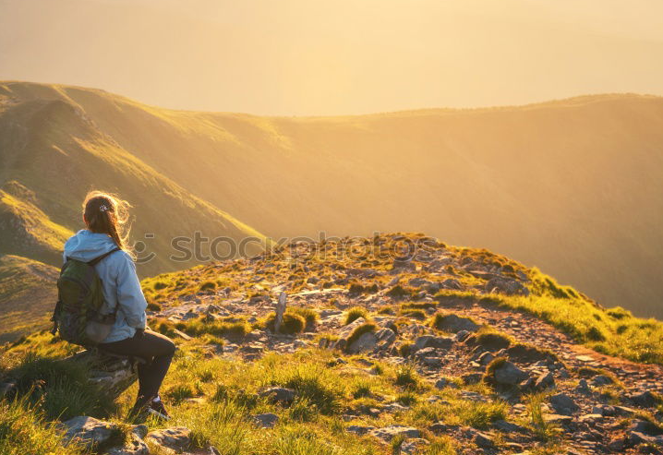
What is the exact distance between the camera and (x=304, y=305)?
18875 millimetres

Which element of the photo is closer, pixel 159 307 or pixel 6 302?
pixel 159 307

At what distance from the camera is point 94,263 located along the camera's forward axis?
676 cm

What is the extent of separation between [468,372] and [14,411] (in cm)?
1006

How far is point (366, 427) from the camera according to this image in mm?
8863

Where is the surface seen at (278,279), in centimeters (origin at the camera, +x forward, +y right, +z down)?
(2435, -257, 250)

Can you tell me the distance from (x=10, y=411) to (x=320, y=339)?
1068cm

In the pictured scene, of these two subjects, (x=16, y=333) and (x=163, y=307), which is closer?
(x=163, y=307)

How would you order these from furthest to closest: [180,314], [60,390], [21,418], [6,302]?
1. [6,302]
2. [180,314]
3. [60,390]
4. [21,418]

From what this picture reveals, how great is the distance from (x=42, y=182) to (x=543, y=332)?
7428 cm

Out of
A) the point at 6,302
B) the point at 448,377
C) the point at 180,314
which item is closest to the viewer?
the point at 448,377

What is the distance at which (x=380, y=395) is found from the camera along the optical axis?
34.6ft

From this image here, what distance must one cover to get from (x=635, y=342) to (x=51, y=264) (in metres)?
51.6

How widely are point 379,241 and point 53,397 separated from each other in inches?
1022

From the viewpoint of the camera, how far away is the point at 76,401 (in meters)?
6.10

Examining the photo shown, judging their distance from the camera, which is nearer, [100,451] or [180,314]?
[100,451]

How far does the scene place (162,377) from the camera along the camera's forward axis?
7.30 meters

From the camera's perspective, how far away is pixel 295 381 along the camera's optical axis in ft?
33.1

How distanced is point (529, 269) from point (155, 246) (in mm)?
63256

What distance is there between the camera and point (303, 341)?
14787 millimetres

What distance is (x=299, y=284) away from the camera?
22.5 m

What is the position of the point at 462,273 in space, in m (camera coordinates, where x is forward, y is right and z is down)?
(22.68, 5.54, 2.03)

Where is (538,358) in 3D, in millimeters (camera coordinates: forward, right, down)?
(12831, 4959, 3191)
